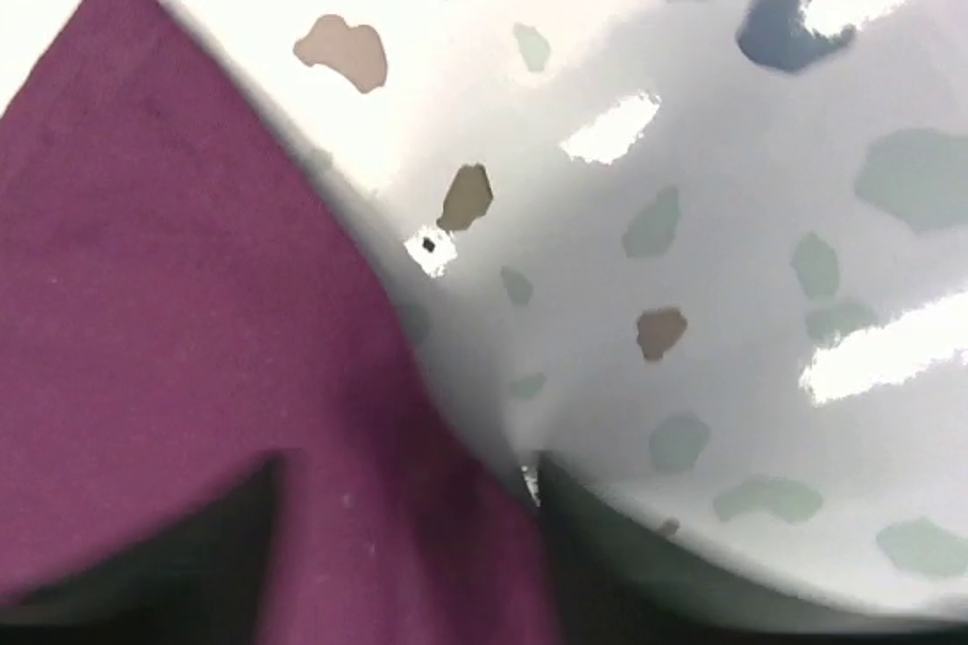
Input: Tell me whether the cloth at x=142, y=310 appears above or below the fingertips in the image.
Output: In the image, the cloth at x=142, y=310 is above the fingertips.
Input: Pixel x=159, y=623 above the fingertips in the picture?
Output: No.
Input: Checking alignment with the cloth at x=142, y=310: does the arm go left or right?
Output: left
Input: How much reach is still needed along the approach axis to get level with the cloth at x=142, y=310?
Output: Still 4.1 centimetres.
